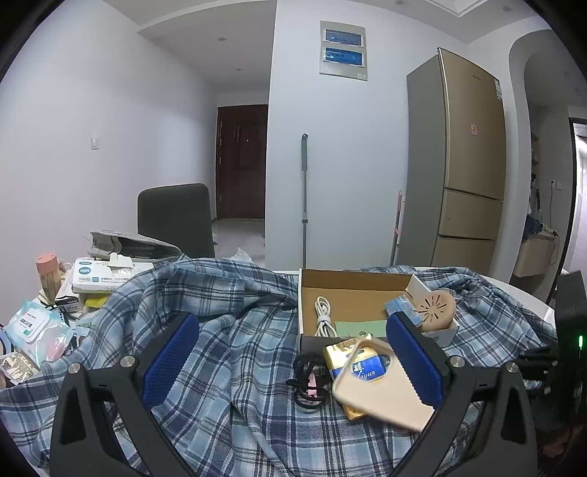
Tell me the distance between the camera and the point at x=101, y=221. Roughly 4.1 feet.
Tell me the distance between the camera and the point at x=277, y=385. Roughly 0.7 feet.
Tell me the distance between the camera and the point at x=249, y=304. Roughly 1.1 feet.
